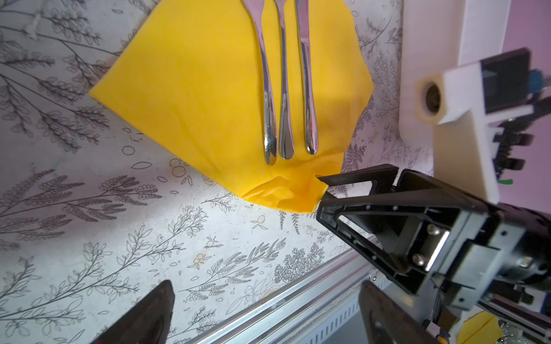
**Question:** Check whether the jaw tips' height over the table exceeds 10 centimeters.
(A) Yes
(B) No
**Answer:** B

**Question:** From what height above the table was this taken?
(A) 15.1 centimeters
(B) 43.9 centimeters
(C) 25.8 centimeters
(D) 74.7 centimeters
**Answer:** A

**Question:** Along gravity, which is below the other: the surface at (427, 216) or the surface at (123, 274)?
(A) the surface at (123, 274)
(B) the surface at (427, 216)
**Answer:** A

